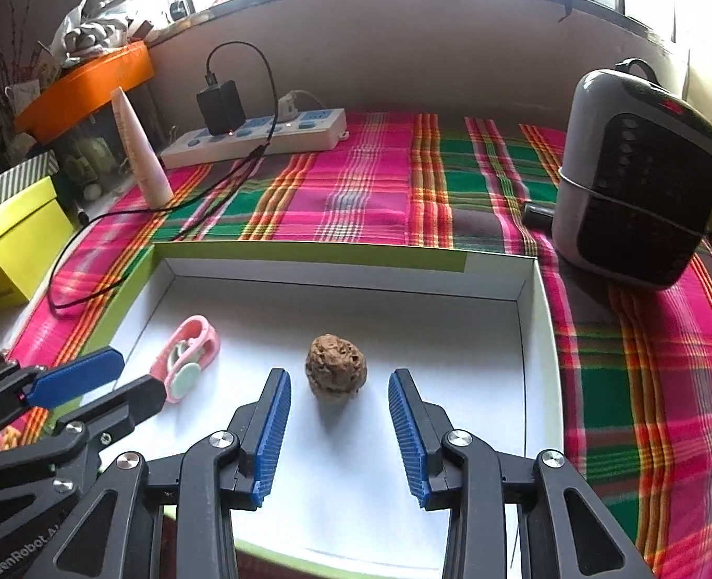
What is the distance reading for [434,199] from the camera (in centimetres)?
24.5

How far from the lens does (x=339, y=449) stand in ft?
0.43

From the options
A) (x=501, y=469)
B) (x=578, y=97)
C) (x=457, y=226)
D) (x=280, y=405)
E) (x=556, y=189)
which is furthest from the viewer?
(x=556, y=189)

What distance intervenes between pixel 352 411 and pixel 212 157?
0.36 m

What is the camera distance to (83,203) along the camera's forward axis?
0.37 m

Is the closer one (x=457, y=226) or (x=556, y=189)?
(x=457, y=226)

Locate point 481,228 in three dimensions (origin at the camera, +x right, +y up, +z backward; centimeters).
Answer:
(9.0, 4.4, -21.3)

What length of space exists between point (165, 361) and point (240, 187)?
202 millimetres

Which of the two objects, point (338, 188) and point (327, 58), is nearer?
point (338, 188)

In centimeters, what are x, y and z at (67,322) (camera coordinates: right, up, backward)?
(-26.5, -2.9, -20.5)

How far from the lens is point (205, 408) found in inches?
5.86

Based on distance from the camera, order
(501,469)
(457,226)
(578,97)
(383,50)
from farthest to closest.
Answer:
1. (383,50)
2. (457,226)
3. (578,97)
4. (501,469)

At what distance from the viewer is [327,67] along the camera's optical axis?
39.2 cm

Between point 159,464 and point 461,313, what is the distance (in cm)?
15.6

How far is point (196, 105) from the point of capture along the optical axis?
0.44 metres

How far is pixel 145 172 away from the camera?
0.888ft

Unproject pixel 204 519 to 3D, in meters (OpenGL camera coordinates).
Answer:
(-0.030, -0.046, -0.047)

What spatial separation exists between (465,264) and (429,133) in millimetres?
247

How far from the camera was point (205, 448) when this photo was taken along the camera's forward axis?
6.9 centimetres

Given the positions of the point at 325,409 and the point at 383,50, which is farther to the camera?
the point at 383,50

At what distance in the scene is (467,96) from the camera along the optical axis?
0.39m

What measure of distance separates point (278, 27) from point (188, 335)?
1.497 ft

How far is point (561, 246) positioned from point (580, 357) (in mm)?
74
